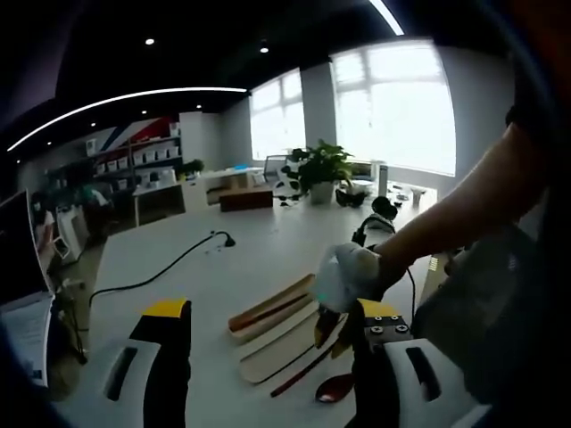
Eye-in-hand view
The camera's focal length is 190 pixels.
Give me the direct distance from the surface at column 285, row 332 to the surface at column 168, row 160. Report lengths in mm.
5934 millimetres
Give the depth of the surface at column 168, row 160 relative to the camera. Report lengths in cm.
484.4 centimetres
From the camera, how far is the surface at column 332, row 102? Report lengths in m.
2.438 metres
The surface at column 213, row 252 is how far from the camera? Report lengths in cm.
60.8 centimetres
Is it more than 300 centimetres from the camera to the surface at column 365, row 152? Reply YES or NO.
NO
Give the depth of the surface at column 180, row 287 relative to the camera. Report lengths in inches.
16.9 inches
